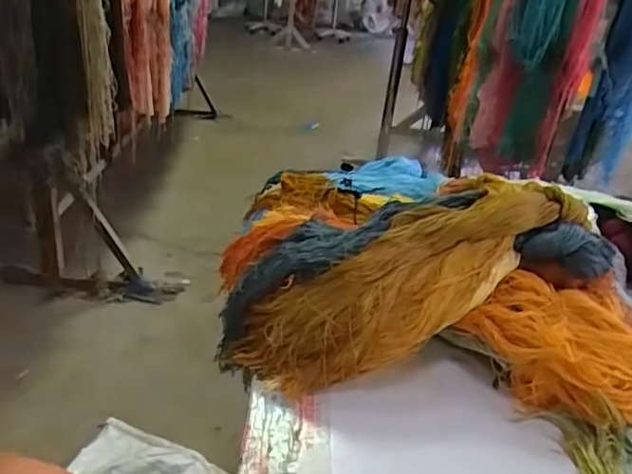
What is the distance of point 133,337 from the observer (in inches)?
60.80

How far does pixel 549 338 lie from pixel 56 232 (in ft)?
4.687

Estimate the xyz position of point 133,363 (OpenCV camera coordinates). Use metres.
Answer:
(-0.481, 0.333, 1.465)

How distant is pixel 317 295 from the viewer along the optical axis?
59.2cm

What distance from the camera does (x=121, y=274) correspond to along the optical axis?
1663 mm

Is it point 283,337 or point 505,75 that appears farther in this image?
point 505,75

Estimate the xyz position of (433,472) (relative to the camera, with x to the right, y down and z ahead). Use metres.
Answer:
(0.108, 0.218, 0.515)

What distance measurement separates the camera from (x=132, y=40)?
1.631 metres

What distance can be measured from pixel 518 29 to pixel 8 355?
5.252 ft

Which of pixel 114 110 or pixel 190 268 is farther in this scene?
pixel 190 268

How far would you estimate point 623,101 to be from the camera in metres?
1.511

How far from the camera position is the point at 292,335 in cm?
58.4

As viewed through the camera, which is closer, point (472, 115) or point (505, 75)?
point (505, 75)

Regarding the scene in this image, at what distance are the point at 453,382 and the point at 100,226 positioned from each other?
128.3 cm

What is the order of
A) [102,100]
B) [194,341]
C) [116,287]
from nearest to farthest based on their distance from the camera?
[102,100], [194,341], [116,287]

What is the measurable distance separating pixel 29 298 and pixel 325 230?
1299 mm

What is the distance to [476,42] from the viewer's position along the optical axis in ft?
5.622

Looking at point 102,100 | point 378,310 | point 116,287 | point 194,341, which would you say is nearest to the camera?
point 378,310

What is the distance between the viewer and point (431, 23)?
236.7 cm

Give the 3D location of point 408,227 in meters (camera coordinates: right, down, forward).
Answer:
(0.102, -0.011, 0.615)

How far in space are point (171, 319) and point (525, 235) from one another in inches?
46.81

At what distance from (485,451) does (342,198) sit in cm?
42.2

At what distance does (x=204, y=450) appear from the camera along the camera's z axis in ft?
4.116
